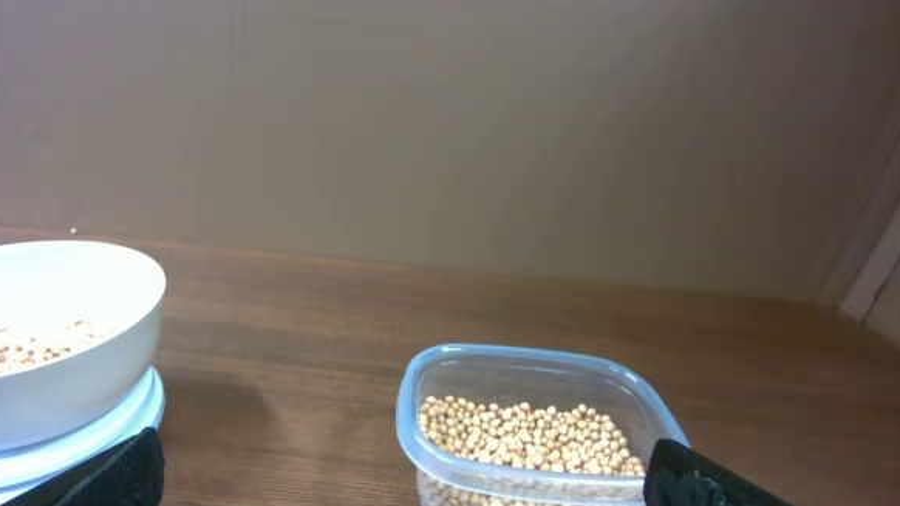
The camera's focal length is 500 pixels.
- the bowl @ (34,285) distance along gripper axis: 248 mm
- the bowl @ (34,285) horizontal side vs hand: Left
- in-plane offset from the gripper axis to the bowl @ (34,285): 268 mm to the left, 82 mm down
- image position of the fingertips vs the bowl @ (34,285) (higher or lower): Lower
